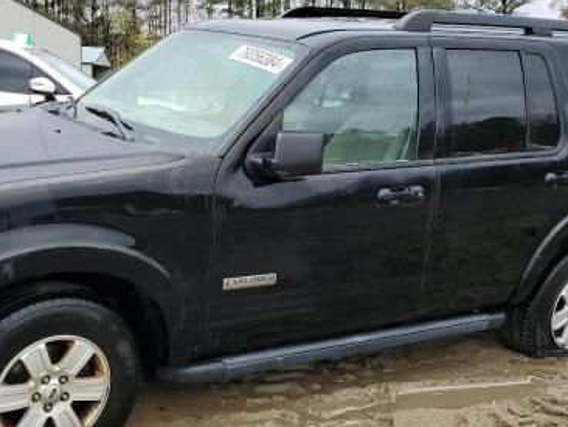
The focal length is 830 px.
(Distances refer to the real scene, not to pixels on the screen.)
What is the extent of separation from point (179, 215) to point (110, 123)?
80 cm

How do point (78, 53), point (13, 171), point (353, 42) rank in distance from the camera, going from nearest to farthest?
point (13, 171)
point (353, 42)
point (78, 53)

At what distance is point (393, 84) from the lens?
4.02 meters

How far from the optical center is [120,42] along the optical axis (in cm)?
5999

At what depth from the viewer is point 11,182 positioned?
3.02 meters

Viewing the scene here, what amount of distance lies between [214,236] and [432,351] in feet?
6.96

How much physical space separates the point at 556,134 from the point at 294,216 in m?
1.77

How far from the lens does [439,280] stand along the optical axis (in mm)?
4251

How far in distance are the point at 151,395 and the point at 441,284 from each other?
1556 mm

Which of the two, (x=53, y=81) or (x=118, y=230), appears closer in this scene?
(x=118, y=230)

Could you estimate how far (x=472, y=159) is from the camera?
4237mm

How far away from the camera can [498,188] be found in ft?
14.2

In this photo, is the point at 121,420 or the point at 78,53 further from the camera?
the point at 78,53

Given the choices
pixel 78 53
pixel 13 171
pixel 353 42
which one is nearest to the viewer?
pixel 13 171

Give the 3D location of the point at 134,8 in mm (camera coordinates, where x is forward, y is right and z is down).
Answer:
(62677, -11313, -15469)

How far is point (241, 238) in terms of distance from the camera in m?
3.50

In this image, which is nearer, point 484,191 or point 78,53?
point 484,191

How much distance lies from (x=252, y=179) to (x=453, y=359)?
2.08 metres

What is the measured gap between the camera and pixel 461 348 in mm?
5135

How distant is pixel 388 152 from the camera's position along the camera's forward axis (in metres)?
3.98

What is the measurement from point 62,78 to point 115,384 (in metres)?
5.70

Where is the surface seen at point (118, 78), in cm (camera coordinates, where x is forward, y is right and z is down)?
(447, -89, -73)

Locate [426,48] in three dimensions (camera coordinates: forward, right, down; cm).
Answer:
(414, 69, -80)
